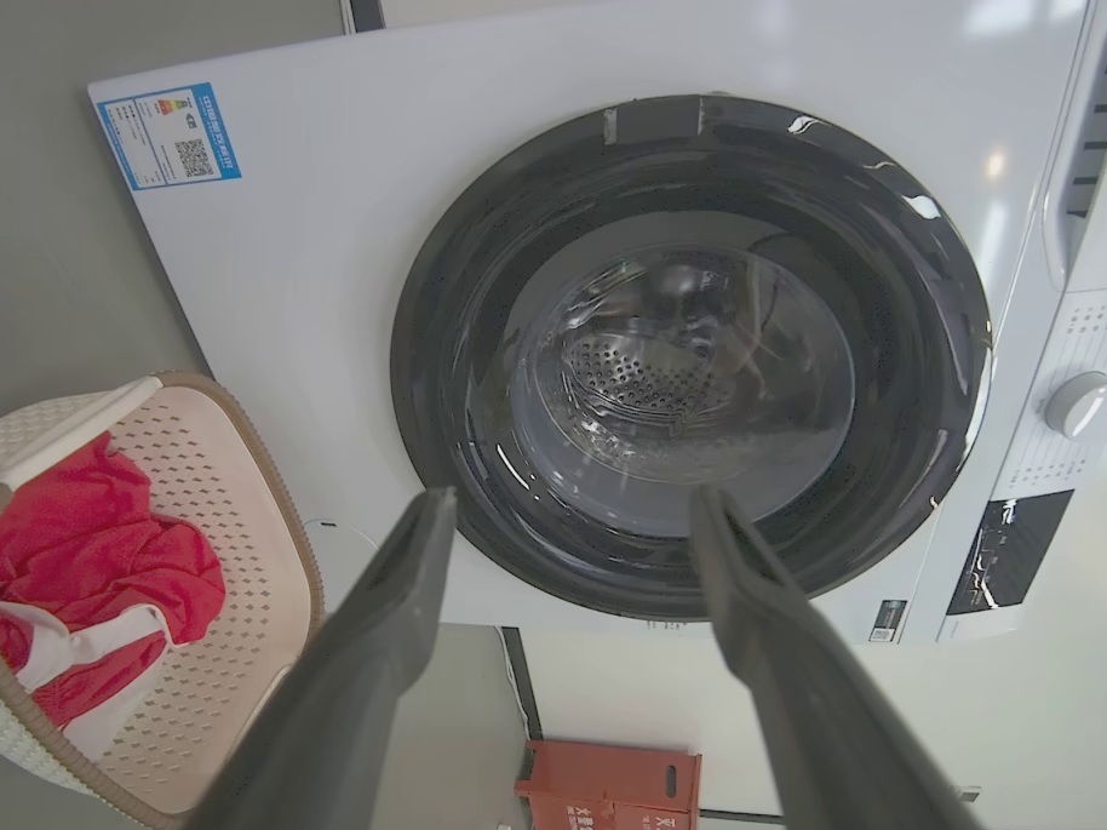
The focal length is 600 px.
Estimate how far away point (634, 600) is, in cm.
62.5
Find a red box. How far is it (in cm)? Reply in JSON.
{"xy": [611, 806], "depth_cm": 160.5}
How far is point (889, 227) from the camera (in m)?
0.430
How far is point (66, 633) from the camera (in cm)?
36.8
